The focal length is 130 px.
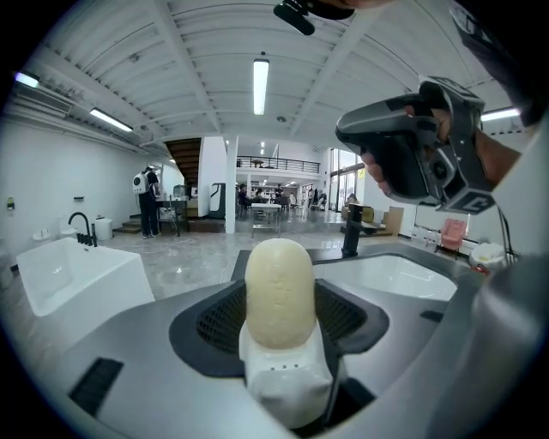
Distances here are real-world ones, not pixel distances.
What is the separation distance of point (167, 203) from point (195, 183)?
2436mm

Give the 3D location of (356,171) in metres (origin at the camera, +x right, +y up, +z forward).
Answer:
(3.897, 2.318, 5.518)

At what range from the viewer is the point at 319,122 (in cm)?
257.1

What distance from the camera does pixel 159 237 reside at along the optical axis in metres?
2.394

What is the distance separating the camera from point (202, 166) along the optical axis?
312.3 centimetres

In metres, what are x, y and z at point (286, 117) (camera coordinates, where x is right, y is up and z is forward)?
(0.246, 2.343, 2.533)

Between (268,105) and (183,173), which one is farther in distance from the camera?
(183,173)

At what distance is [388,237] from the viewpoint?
3.590 meters

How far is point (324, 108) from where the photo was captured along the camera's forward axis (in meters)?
2.070

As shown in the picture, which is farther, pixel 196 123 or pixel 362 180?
pixel 362 180

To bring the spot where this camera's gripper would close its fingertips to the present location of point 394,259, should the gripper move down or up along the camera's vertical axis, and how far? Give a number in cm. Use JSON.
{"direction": "down", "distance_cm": 11.0}

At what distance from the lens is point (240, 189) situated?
13.957 ft

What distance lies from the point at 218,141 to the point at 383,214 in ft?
20.882

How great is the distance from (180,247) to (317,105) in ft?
12.547

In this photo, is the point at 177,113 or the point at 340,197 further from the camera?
the point at 340,197

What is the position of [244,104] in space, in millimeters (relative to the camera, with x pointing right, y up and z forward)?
(-631, 2313, 2074)

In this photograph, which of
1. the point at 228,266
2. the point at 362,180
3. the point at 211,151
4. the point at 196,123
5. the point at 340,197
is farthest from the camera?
the point at 340,197

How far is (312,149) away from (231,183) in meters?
4.766

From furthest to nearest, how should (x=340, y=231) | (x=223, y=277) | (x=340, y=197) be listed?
(x=340, y=197)
(x=340, y=231)
(x=223, y=277)

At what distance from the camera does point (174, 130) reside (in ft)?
8.521

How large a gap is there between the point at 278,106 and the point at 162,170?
4.694 metres

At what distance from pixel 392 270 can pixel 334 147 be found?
13.459 ft

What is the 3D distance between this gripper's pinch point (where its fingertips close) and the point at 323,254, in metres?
0.359

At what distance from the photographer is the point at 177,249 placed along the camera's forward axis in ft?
6.572

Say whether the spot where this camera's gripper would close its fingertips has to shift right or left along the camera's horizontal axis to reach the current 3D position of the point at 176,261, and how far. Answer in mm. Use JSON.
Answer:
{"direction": "left", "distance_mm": 1481}

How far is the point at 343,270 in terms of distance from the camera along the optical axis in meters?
0.379

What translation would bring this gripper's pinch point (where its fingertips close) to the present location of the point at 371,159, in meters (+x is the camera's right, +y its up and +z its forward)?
(0.105, 0.124, 0.016)
